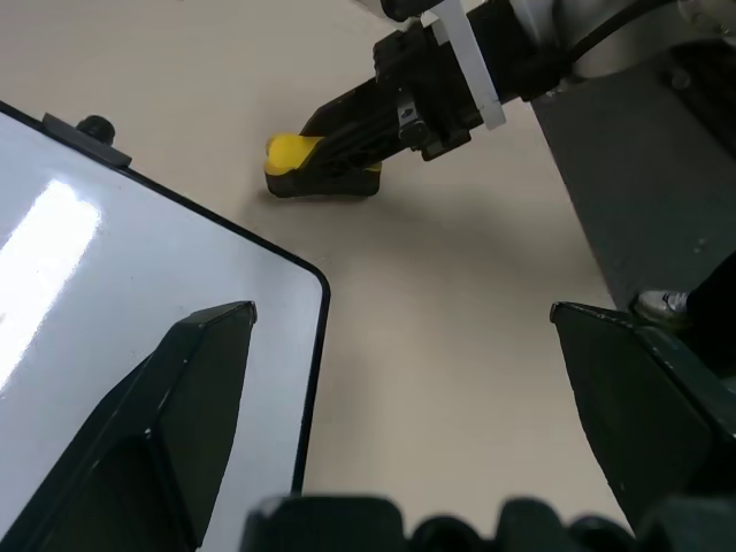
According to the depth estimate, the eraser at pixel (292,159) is 24.8 cm from the camera.
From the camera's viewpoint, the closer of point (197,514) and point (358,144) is point (197,514).
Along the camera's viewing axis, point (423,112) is 22.0 cm out.
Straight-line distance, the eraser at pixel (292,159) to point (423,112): 7.5 cm.
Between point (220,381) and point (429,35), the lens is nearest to point (220,381).
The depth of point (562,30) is 20.2 cm.
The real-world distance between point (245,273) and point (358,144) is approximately 8.7 cm.
